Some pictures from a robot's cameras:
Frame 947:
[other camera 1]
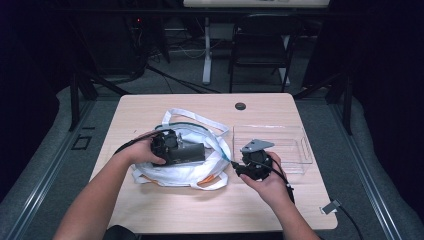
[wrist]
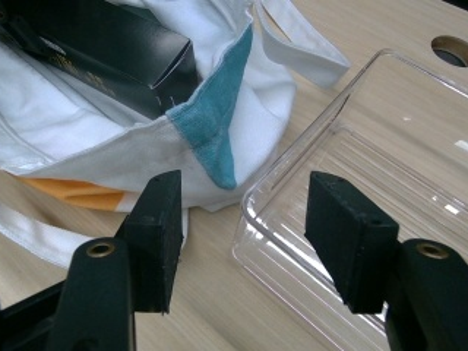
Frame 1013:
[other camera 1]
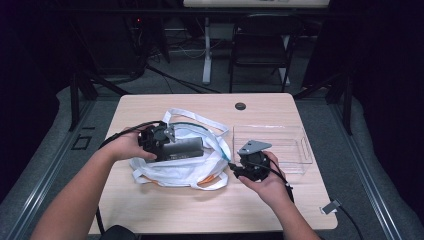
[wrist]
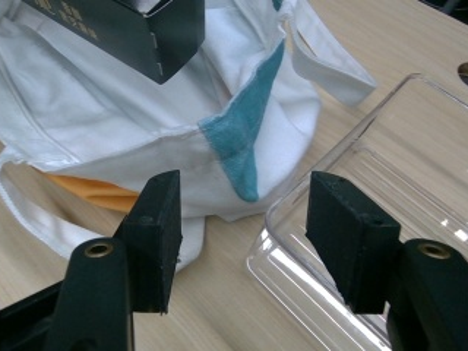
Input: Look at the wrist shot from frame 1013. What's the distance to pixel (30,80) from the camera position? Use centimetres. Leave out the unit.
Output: 23.8
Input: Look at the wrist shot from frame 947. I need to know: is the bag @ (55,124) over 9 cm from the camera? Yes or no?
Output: Yes
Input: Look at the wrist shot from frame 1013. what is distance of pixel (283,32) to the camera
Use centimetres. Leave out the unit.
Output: 19.1
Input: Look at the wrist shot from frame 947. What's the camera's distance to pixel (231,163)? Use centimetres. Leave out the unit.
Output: 17.2
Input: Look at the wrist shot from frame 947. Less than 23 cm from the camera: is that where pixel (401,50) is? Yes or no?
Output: No
